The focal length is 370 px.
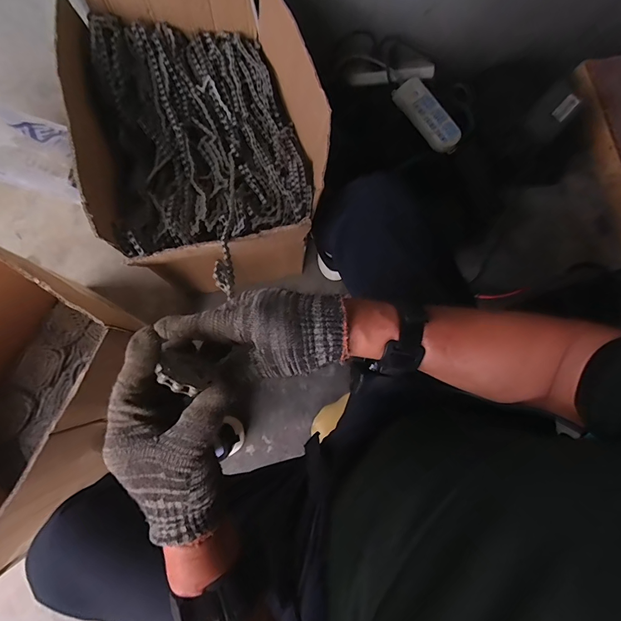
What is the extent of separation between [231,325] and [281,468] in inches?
11.30

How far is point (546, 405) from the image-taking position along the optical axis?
1.042 feet

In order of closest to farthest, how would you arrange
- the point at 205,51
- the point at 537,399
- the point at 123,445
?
1. the point at 123,445
2. the point at 537,399
3. the point at 205,51

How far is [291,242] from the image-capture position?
72.8 centimetres

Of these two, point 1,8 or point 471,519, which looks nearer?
point 471,519

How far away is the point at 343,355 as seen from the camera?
0.34 metres

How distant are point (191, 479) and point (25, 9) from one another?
0.86 meters

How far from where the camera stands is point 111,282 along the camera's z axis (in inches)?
36.15

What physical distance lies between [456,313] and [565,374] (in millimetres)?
100

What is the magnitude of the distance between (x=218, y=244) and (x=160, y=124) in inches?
13.11

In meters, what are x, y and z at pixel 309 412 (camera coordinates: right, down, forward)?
(-0.003, 0.241, 0.876)

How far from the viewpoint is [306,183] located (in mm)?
678

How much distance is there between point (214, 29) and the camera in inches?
28.37

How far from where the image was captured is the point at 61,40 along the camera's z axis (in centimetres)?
57.9

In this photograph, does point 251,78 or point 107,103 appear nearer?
point 107,103

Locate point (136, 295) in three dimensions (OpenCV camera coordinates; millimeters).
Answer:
(-449, -40, 952)

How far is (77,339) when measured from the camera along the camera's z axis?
80.2cm

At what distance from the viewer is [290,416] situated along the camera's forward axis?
87.5 centimetres

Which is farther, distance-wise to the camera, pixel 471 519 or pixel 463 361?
pixel 463 361

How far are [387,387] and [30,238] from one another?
3.174 ft

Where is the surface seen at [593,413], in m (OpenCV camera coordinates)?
(0.203, 0.074, 0.265)

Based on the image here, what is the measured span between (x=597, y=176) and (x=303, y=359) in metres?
1.05

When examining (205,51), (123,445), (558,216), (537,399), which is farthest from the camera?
(558,216)
